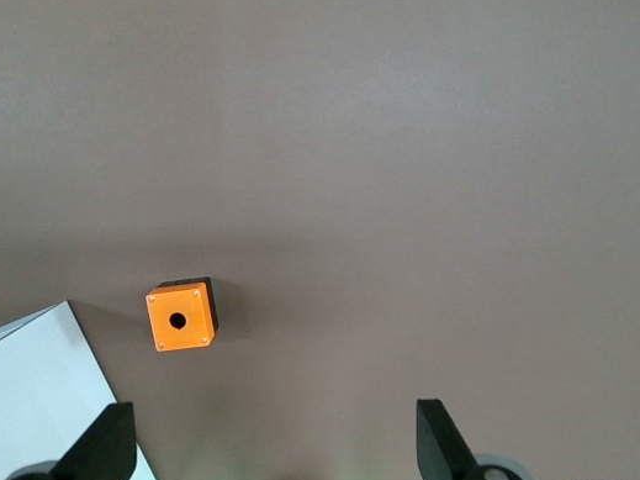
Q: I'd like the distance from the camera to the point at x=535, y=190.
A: Somewhere near 0.637 metres.
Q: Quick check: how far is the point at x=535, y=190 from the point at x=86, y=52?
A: I get 0.619 metres.
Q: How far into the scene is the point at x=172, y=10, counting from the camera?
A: Maybe 0.599 metres.
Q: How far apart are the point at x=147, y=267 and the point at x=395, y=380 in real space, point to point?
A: Close to 0.386 metres.
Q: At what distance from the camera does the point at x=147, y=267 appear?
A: The camera is 0.660 metres from the point at x=147, y=267.
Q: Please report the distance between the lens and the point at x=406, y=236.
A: The point at x=406, y=236 sits about 0.650 metres away.
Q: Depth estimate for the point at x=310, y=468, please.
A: About 0.715 metres.
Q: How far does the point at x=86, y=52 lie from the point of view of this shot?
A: It's 0.609 metres away.
